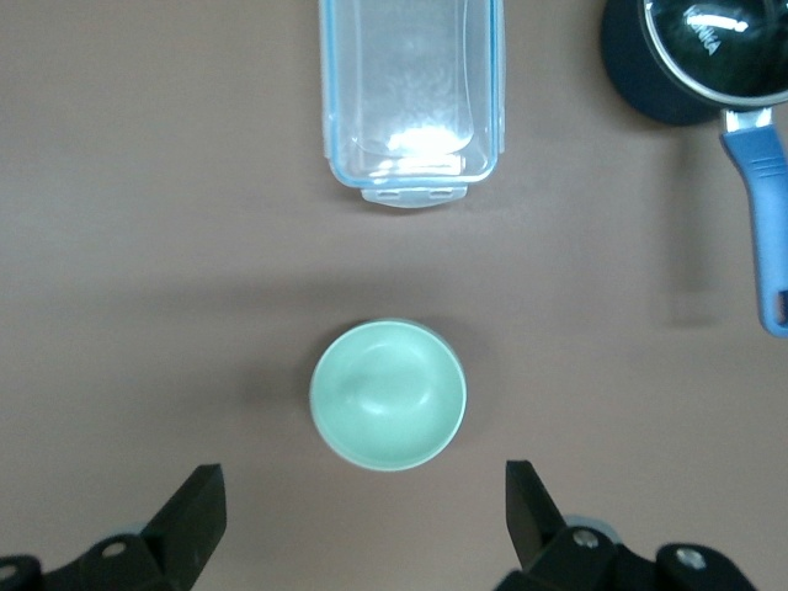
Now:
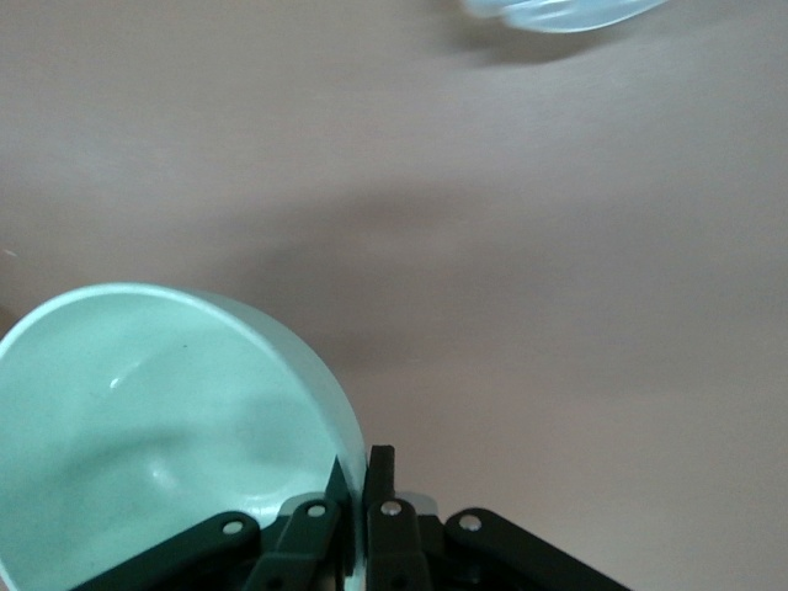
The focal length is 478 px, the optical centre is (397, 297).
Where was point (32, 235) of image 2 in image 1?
out of view
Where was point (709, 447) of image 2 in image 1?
[501, 486]
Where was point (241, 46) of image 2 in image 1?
[197, 175]
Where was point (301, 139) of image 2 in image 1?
[230, 242]
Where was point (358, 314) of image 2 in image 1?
[257, 370]
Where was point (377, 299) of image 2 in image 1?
[272, 360]
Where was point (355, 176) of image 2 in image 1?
[266, 271]
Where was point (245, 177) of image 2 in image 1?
[185, 262]
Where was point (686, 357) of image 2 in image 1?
[484, 418]
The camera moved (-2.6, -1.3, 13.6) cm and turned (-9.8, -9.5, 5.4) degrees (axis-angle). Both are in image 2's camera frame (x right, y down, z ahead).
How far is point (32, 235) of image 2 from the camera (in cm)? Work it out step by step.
In image 1: out of view, so can't triangulate
Estimated depth ≈ 35.9 cm
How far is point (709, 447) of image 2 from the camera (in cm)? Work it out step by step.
In image 1: (501, 486)
Lens distortion: small
Without the rotation = (501, 486) rotated by (9.8, 9.5, -5.4) degrees = (594, 390)
Disparity in x = 594 - 709 = -115 px
Pixels from centre = 594 - 397 = 197 px
Depth = (focal length · move right - pixels from centre · move ahead) / disparity = (478 · (-2.6) - 197 · 13.6) / (-115) = (-1242.8 - 2679.2) / (-115) = -3922 / (-115) = 34.1 cm
